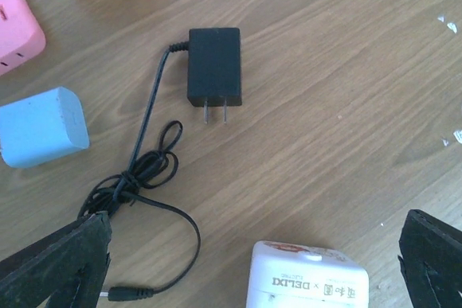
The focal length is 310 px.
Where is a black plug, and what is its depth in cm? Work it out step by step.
Pixel: (214, 75)
Opposite edges: (214, 28), (214, 106)
Apparent size = 106 - 28 = 78 px
Physical size ≈ 5.2 cm
Distance from the camera = focal length · physical size / apparent size = 310 · 5.2 / 78 = 20.7 cm
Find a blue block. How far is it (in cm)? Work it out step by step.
Pixel: (42, 129)
Opposite edges: (30, 97), (51, 160)
Apparent size = √((51 - 30)² + (160 - 97)²) = 66 px
Physical size ≈ 4.2 cm
Distance from the camera = focal length · physical size / apparent size = 310 · 4.2 / 66 = 19.7 cm
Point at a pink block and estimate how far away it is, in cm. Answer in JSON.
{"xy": [21, 37], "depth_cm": 22.0}
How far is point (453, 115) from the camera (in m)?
0.22
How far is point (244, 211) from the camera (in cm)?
20.6
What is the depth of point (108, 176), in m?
0.21
